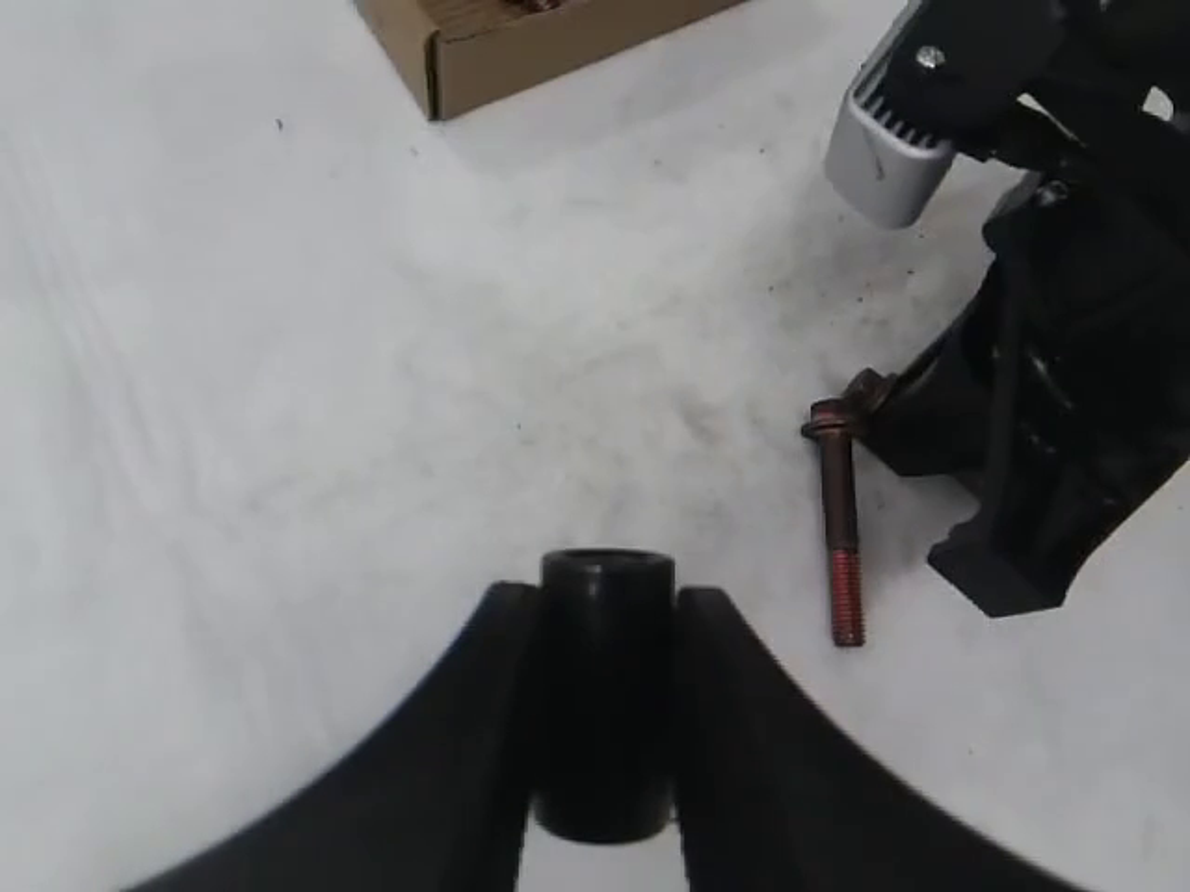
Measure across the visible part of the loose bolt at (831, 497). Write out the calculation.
Actual size ≈ 7.5 cm
Endpoints: (827, 400), (838, 647)
Size in pixels = √((838 - 827)² + (647 - 400)²) = 247 px
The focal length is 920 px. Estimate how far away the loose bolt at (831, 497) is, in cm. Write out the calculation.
Distance = focal length · actual size / size in pixels = 920 · 7.5 / 247 = 27.9 cm
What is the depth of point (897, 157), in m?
0.19
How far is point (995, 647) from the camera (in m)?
0.28
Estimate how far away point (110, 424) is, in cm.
26.2
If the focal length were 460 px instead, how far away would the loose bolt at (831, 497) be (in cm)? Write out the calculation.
Distance = focal length · actual size / size in pixels = 460 · 7.5 / 247 = 14.0 cm
